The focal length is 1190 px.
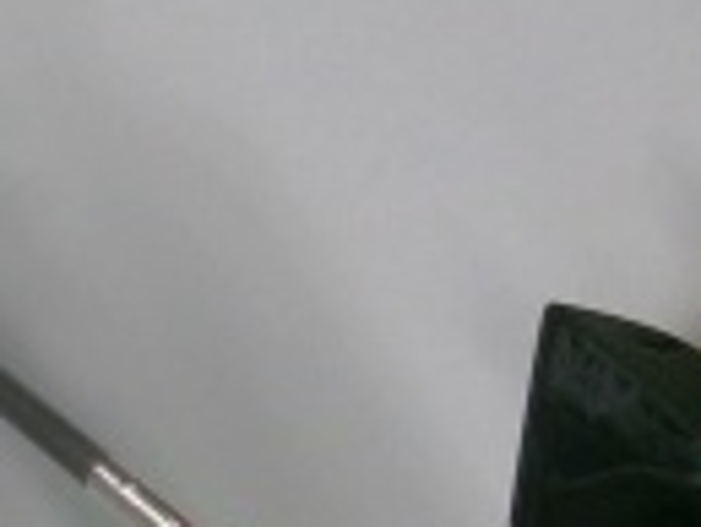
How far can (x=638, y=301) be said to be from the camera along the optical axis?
1.111 ft

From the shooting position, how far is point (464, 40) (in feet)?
1.17

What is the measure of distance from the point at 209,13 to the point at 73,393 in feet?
0.39

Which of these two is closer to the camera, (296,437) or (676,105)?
(296,437)

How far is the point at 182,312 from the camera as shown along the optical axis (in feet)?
0.95

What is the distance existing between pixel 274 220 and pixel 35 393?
0.263 ft

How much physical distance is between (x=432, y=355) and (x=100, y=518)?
0.10m

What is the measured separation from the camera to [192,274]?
29.6 centimetres

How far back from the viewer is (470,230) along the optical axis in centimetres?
33.0

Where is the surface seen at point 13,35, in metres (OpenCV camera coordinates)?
(-0.089, -0.061, 0.307)

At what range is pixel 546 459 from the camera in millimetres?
100

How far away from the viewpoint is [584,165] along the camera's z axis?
1.155 ft

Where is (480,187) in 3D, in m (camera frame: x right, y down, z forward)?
(0.033, -0.020, 0.337)

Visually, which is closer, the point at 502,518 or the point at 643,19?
the point at 502,518

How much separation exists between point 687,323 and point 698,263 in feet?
0.06

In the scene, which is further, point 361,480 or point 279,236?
point 279,236

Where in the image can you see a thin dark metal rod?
(46,415)

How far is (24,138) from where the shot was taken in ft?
0.97
